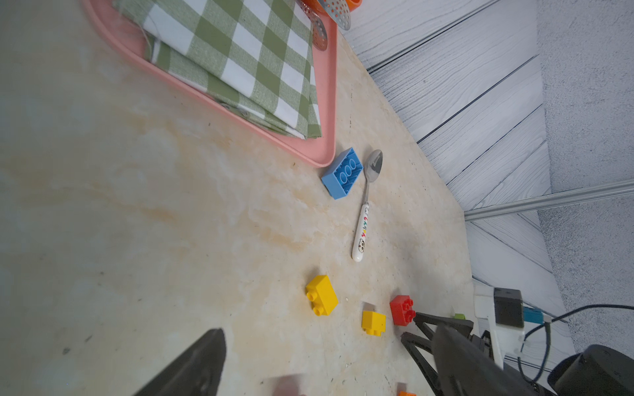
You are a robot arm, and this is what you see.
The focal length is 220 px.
If the pink tray at [120, 32] were pushed directly toward the centre of the photo, which way would it move in the image, left or right?
right
If a hook dragged the pink tray at [120, 32] horizontally until it lined up with the picture's centre, would it move left or right?
right
